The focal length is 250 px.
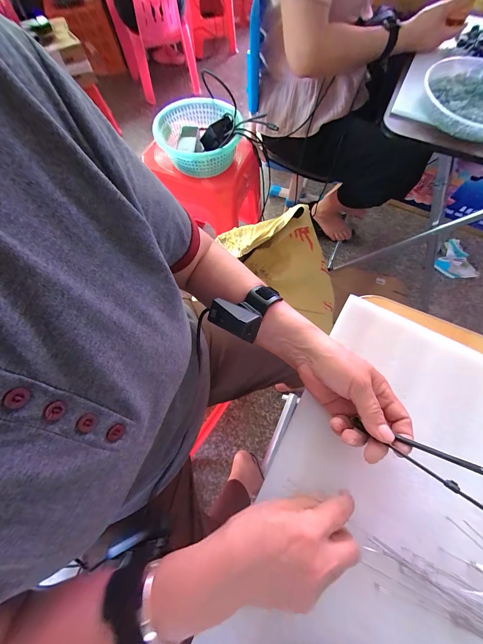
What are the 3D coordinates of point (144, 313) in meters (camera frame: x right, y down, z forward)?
(-0.082, -0.007, 0.207)

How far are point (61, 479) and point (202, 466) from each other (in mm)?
850

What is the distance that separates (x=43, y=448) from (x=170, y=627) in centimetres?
17.0

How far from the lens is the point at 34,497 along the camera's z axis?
15.6 centimetres

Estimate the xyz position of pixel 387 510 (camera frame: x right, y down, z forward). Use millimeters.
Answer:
(156, 202, 262)

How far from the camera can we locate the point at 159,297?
22.1 centimetres

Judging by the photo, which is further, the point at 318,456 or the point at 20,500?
the point at 318,456

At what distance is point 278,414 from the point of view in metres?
0.969

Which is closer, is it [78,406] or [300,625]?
[78,406]

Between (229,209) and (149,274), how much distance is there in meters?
0.733

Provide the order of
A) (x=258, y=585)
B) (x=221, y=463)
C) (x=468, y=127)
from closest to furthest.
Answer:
(x=258, y=585) < (x=468, y=127) < (x=221, y=463)

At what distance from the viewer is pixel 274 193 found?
137.6 cm

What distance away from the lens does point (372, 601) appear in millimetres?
236

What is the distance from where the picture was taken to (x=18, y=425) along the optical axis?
0.493ft

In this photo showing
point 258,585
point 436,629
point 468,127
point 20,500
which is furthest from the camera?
point 468,127

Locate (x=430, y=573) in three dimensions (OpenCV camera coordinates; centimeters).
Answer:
(18.5, 24.7, 24.0)

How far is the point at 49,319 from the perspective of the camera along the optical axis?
0.504ft

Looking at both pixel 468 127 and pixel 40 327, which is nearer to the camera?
pixel 40 327

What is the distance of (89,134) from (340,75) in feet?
3.057

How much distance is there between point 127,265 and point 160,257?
29mm

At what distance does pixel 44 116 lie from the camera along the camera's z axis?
0.143 metres

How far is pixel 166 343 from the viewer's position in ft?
0.728

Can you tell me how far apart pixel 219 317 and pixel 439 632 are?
36.5 cm
